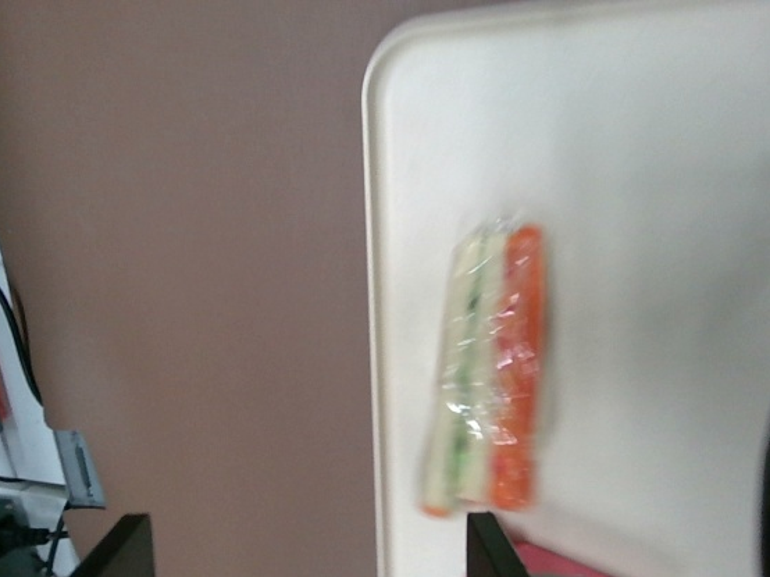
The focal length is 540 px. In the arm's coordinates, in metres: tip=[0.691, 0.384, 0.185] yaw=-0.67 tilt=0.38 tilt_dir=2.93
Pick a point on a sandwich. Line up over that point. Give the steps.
Sandwich: pixel (495, 369)
Going straight down, the gripper lands at: (435, 339)
Gap right in the image: about 0.036 m
Gap up in the image: about -0.012 m
Image right, in the arm's axes = (cos(yaw), sin(yaw)) = (cos(-0.67), sin(-0.67)) = (0.784, -0.621)
Image up, in the arm's axes = (-sin(yaw), cos(yaw)) = (0.621, 0.784)
Move = gap right * image right + gap up * image up = 0.036 * (0.784, -0.621) + (-0.012) * (0.621, 0.784) = (0.021, -0.032) m
Target = tip + move = (0.691, 0.384) + (0.021, -0.032) = (0.712, 0.352) m
Distance to move = sqrt(0.021^2 + (-0.032)^2) = 0.038 m
Already lined up (within 0.02 m)? 0.038 >= 0.02, so no
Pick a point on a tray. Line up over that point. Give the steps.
Tray: pixel (592, 167)
Going straight down, the gripper lands at: (435, 339)
Gap right in the image: about 0.077 m
Gap up in the image: about 0.096 m
Image right, in the arm's axes = (cos(yaw), sin(yaw)) = (cos(-0.67), sin(-0.67)) = (0.784, -0.621)
Image up, in the arm's axes = (-sin(yaw), cos(yaw)) = (0.621, 0.784)
Move = gap right * image right + gap up * image up = 0.077 * (0.784, -0.621) + 0.096 * (0.621, 0.784) = (0.120, 0.027) m
Target = tip + move = (0.691, 0.384) + (0.120, 0.027) = (0.811, 0.411) m
Distance to move = sqrt(0.120^2 + 0.027^2) = 0.123 m
Already lined up (within 0.02 m)? 0.123 >= 0.02, so no
